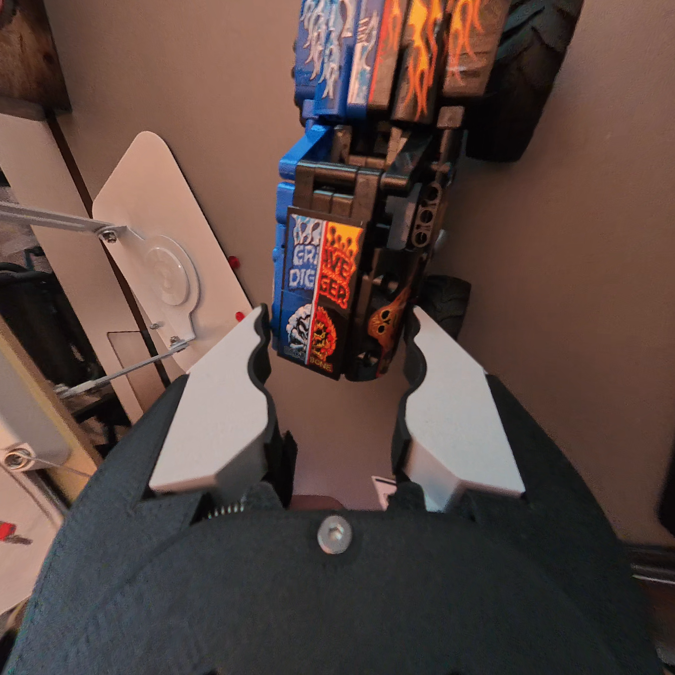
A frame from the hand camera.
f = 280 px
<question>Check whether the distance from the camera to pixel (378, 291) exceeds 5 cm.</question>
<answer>Yes.</answer>
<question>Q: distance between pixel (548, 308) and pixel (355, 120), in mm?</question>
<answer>Roughly 154 mm.</answer>
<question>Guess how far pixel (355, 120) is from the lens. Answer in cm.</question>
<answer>Roughly 10.4 cm.</answer>
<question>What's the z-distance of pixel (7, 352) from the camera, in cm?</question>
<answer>Roughly 16.7 cm.</answer>
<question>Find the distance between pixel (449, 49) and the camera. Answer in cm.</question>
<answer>Roughly 8.9 cm.</answer>
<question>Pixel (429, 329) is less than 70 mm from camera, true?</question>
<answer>No.</answer>
